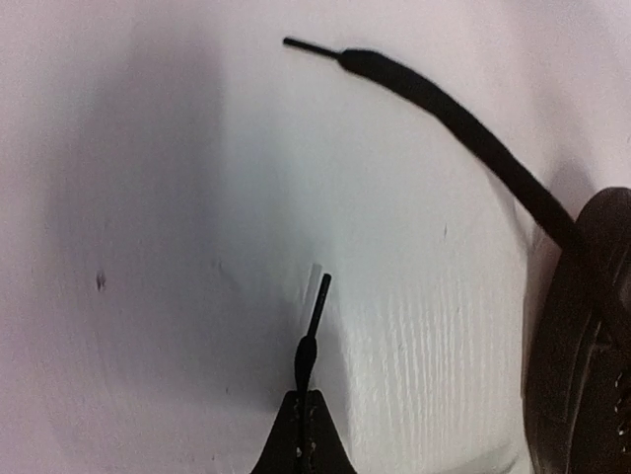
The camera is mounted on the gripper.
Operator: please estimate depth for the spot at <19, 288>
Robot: Roughly 7.8 cm from the viewpoint.
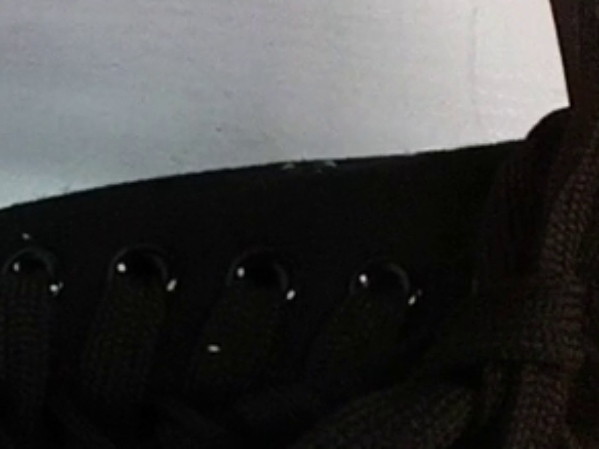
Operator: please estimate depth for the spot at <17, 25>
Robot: Roughly 16.1 cm from the viewpoint.
